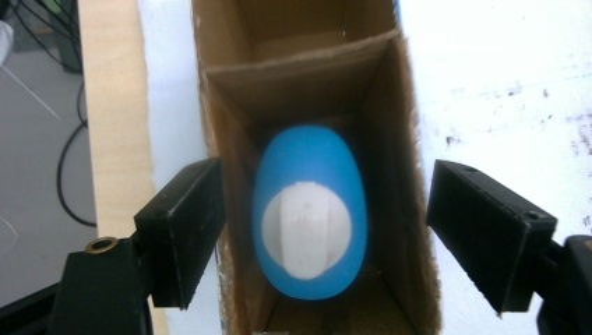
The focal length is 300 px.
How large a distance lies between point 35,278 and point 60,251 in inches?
5.07

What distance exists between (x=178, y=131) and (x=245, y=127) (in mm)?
147

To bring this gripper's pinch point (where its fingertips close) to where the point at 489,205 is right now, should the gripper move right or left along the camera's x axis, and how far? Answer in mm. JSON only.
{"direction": "right", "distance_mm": 39}

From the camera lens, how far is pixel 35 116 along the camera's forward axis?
1096mm

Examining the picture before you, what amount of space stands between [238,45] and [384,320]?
212 mm

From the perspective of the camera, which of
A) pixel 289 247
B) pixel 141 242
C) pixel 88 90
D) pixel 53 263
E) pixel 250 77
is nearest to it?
pixel 141 242

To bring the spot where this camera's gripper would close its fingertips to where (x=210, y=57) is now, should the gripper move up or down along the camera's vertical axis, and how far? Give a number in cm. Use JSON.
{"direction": "up", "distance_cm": 6.5}

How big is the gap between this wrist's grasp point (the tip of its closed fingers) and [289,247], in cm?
2.6

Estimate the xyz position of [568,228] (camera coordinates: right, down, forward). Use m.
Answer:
(0.253, 0.056, 0.279)

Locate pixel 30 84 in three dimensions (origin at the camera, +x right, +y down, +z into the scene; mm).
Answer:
(-983, -308, 1110)

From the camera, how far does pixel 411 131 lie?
0.447 feet

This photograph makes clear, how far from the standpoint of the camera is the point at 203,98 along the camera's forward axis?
14.5 centimetres

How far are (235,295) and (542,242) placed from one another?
0.402 ft

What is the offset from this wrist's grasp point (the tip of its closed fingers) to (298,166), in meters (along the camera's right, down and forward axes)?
(-0.009, -0.008, 0.012)

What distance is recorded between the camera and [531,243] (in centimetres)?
6.6

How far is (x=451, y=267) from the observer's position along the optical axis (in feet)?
0.937

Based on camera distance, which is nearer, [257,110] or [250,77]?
[250,77]

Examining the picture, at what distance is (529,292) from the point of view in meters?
0.071

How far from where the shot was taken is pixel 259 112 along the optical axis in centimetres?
21.0

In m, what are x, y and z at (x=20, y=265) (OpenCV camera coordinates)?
(-0.972, 0.346, 1.060)

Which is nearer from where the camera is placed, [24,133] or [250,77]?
[250,77]

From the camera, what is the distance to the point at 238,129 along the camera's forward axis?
0.629 ft

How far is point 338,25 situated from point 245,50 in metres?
0.105

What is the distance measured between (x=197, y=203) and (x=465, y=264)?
0.078 m

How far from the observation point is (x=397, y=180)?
0.539 ft

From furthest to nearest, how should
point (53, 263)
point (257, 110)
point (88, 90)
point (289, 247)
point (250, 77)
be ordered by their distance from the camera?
1. point (53, 263)
2. point (88, 90)
3. point (257, 110)
4. point (250, 77)
5. point (289, 247)

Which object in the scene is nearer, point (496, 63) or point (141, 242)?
point (141, 242)
